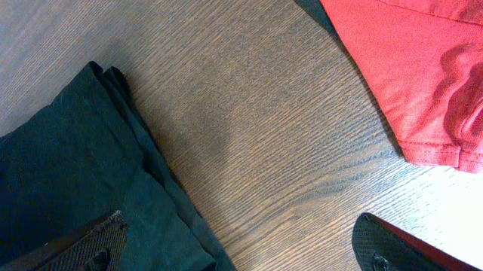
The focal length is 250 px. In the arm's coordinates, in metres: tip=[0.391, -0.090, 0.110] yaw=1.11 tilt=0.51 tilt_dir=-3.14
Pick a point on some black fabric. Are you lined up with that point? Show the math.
Black fabric: pixel (84, 168)
Going straight down, the gripper lands at: (273, 177)
Error right in the image ~ -0.203 m
Error up in the image ~ 0.001 m
Image right, in the arm's axes = (cos(yaw), sin(yaw)) = (cos(1.11), sin(1.11)) = (0.445, 0.896)
Image up, in the arm's axes = (-sin(yaw), cos(yaw)) = (-0.896, 0.445)
Move = error right * image right + error up * image up = -0.203 * (0.445, 0.896) + 0.001 * (-0.896, 0.445) = (-0.091, -0.181) m
Goal = tip + move = (0.391, -0.090) + (-0.091, -0.181) = (0.300, -0.271) m
Distance to move = sqrt((-0.091)**2 + (-0.181)**2) = 0.203 m
Lined up (within 0.02 m)? 0.203 >= 0.02, so no
